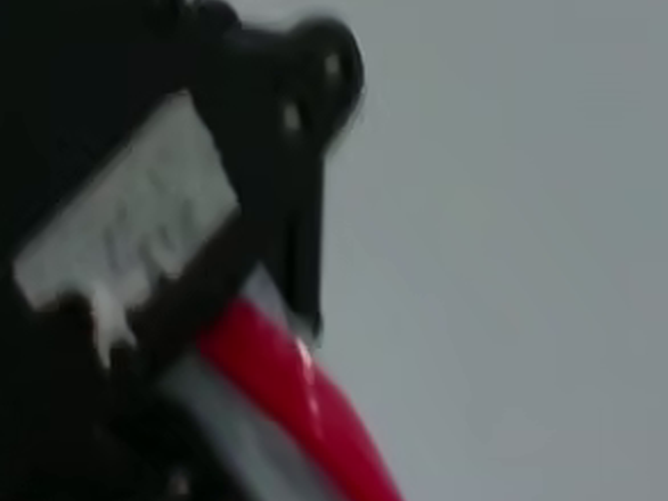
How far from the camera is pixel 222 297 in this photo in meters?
0.134

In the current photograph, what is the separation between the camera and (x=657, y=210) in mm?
417

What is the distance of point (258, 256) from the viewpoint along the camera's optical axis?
135 mm

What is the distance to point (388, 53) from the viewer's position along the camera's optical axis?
48.4cm

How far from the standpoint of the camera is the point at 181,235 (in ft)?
0.420

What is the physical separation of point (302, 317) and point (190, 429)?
0.016 meters

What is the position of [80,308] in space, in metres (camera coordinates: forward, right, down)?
(0.123, -0.023, 0.005)

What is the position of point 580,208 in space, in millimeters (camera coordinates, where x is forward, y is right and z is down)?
(433, 75, -13)

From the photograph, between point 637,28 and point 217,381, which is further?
point 637,28

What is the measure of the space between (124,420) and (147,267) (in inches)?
0.65

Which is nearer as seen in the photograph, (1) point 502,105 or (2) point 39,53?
(2) point 39,53

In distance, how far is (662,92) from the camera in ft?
1.371

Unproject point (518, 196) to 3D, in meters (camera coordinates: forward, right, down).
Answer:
(0.447, 0.059, -0.017)

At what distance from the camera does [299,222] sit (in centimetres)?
13.9

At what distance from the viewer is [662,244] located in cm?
41.6

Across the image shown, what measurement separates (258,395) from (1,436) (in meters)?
0.026

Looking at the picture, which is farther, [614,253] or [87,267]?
[614,253]

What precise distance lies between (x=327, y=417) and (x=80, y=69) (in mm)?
44

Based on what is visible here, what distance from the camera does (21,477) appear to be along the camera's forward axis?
0.124 metres

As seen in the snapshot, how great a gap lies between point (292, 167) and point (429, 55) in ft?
1.132

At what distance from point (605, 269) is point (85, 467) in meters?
0.316
